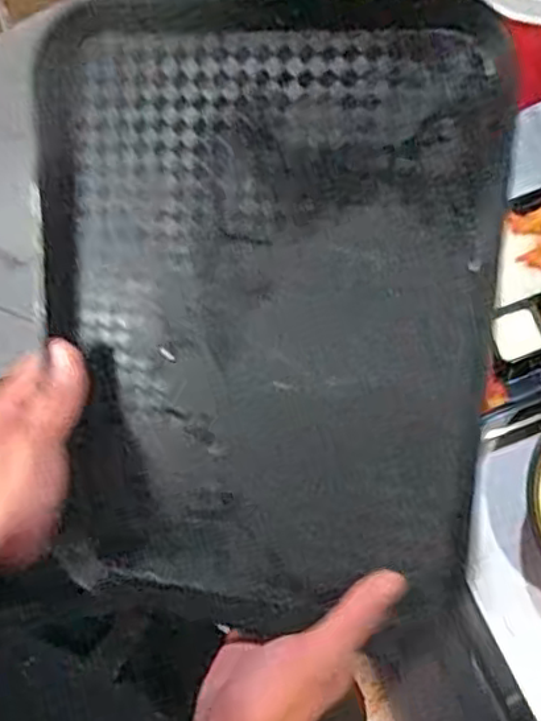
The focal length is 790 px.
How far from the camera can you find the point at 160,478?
0.484m

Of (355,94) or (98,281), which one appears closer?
(355,94)

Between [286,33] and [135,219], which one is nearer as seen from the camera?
[286,33]

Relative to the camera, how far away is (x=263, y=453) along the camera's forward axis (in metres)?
0.467

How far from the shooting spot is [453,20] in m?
0.400

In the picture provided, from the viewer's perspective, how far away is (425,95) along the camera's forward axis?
411mm

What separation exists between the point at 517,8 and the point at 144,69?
0.544 meters

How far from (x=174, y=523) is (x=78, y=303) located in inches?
5.74

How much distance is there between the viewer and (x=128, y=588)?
485mm

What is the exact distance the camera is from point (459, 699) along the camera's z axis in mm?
1282

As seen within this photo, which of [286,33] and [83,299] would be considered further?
[83,299]

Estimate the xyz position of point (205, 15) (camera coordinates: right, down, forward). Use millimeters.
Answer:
(-32, -175, 433)

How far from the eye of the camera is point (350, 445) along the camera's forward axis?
1.465ft

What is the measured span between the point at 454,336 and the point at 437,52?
0.140 m

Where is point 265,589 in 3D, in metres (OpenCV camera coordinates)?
(-0.003, 0.139, 0.471)

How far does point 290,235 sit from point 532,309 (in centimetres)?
32.9

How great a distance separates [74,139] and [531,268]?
1.343ft

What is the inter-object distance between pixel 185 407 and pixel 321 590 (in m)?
0.136

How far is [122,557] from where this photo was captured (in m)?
0.487

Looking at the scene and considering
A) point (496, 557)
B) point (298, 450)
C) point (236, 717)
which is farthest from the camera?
point (496, 557)

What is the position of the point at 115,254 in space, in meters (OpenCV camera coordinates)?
(-0.090, -0.061, 0.484)

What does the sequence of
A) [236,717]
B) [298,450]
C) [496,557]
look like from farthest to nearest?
[496,557] > [298,450] > [236,717]

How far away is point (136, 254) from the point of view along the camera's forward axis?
480 millimetres
